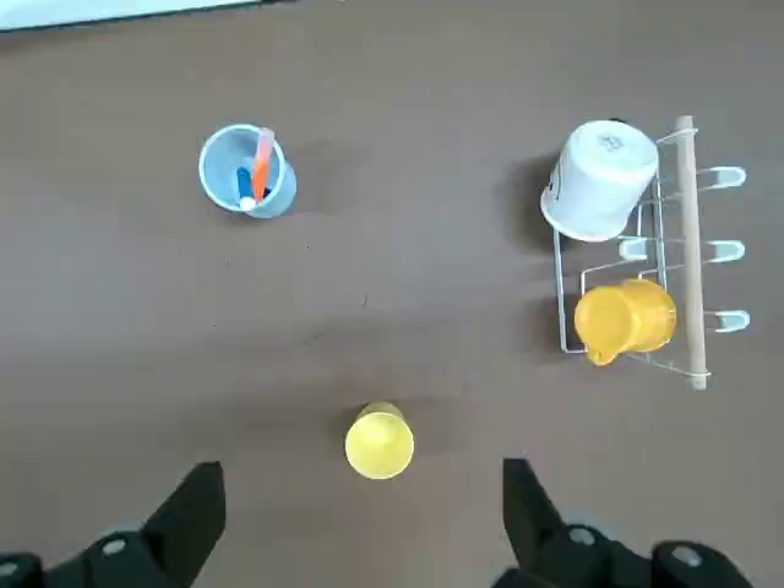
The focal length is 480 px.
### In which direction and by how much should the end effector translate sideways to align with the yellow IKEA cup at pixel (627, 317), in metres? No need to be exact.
0.22 metres to the right

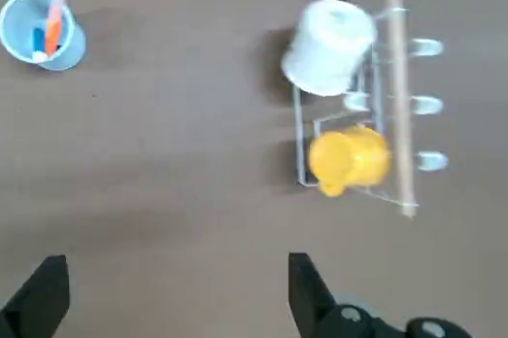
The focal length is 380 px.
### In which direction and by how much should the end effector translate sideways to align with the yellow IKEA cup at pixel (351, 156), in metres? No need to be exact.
0.18 metres to the right

